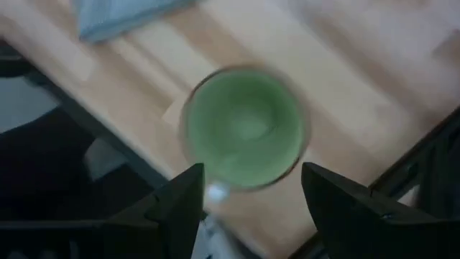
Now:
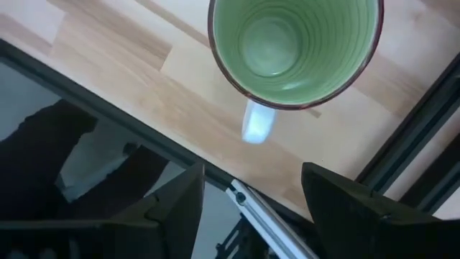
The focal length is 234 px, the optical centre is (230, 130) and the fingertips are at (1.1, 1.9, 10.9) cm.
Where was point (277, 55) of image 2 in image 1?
[252, 126]
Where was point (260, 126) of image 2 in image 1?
[219, 188]
